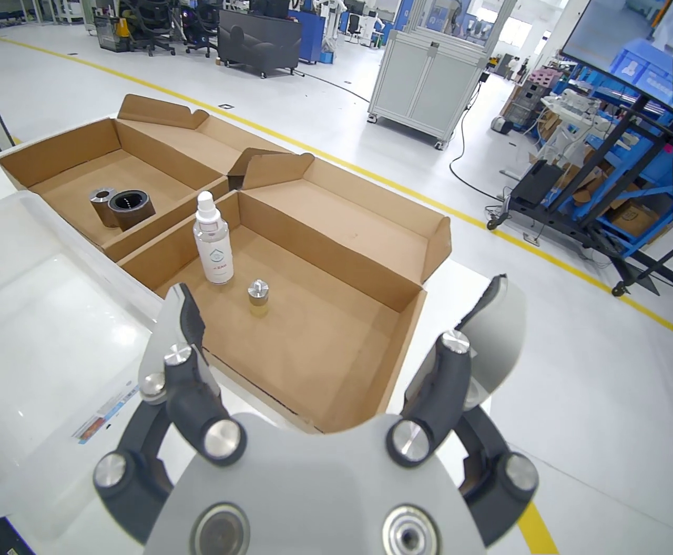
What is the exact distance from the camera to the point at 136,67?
2.520 metres

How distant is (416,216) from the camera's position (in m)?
0.517

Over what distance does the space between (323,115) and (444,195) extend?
143.2cm

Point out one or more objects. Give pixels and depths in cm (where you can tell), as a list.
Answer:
- cylinder (100, 205): 35.7 cm
- bottle (213, 247): 30.2 cm
- ring (130, 207)

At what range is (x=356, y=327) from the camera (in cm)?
35.5

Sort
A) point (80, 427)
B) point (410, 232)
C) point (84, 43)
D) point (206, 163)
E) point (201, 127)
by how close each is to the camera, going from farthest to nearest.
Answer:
point (84, 43) > point (201, 127) > point (410, 232) > point (206, 163) > point (80, 427)

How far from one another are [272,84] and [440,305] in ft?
10.695

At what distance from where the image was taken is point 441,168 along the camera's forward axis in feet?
6.938

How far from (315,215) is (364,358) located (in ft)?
0.759

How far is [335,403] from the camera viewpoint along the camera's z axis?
288 mm

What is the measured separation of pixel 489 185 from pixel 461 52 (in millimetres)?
1062

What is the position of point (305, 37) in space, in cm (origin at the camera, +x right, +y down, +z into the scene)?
(-31.1, -314.4, 328.9)

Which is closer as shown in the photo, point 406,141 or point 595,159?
point 595,159

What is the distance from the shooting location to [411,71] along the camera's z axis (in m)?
2.029

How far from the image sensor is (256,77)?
9.350ft

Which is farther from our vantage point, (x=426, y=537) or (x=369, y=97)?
(x=369, y=97)

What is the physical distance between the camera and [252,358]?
0.995 feet

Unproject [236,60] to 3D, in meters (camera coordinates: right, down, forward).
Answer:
(-1.071, -2.423, 2.835)
